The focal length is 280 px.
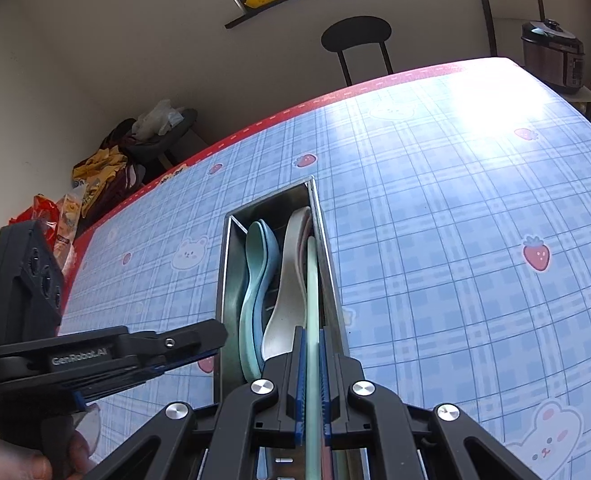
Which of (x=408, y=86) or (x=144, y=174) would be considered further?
(x=144, y=174)

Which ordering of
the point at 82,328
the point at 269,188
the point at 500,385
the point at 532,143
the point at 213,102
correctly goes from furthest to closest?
1. the point at 213,102
2. the point at 82,328
3. the point at 269,188
4. the point at 532,143
5. the point at 500,385

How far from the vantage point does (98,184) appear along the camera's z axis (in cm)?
82.0

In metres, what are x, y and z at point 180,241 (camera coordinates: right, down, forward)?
(-0.161, 0.000, 0.365)

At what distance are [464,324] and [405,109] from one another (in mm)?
282

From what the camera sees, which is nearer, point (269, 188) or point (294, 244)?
point (294, 244)

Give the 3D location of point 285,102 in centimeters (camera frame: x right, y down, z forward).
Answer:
(-5.0, -60.7, 111.0)

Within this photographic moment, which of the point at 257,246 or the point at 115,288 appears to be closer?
the point at 257,246

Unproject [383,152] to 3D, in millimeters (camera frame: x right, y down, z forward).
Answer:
(96, -97, 284)

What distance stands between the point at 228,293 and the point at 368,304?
0.110 m

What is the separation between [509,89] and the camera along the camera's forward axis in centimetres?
25.9

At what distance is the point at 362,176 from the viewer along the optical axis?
10.92 inches

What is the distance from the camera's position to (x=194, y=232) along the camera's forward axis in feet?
1.182

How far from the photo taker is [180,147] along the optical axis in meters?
1.195

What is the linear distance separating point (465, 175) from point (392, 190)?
0.074 metres

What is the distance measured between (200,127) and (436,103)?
1147mm

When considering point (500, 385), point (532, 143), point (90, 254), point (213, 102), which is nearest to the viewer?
point (500, 385)

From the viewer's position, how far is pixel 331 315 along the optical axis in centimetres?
15.8

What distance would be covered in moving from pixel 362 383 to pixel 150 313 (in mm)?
318

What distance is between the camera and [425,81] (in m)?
0.340

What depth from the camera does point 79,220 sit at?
78.8cm

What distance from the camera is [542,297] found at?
0.132 meters

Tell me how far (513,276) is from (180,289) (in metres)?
0.333
